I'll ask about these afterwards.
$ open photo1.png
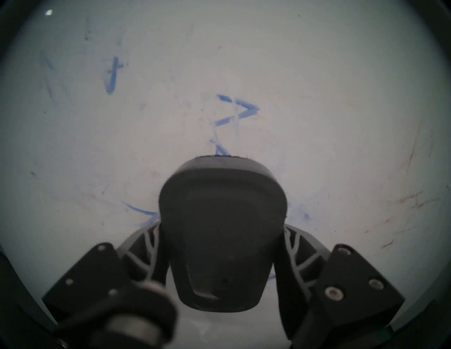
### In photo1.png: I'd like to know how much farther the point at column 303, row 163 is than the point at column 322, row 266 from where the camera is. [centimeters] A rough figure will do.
5

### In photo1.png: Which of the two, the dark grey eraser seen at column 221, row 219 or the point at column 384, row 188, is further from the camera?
point at column 384, row 188

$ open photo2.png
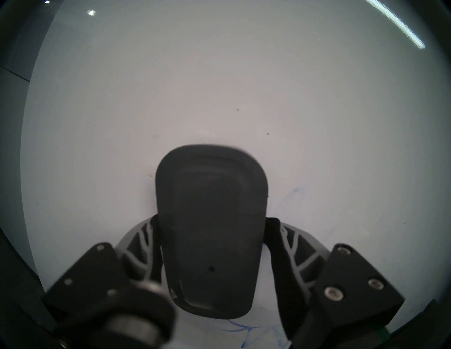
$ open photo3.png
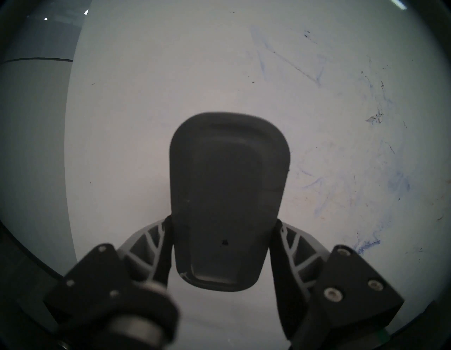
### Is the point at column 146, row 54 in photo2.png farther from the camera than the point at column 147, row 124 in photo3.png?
No.

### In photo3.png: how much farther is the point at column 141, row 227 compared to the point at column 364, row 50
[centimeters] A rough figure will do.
8

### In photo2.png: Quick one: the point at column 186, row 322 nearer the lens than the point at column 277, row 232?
No.

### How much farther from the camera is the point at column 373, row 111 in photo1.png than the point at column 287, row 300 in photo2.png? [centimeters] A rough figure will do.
4

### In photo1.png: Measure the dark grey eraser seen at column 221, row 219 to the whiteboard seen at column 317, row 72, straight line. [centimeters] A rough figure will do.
10

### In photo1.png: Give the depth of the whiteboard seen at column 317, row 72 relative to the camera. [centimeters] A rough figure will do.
9

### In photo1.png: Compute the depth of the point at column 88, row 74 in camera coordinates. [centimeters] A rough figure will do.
9

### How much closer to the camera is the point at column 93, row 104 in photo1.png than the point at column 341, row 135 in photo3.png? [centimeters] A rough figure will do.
5

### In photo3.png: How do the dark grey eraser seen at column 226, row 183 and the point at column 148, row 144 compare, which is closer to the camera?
dark grey eraser seen at column 226, row 183

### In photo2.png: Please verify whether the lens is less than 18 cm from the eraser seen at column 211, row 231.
Yes.

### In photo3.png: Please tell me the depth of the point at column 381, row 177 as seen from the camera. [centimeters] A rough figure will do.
16

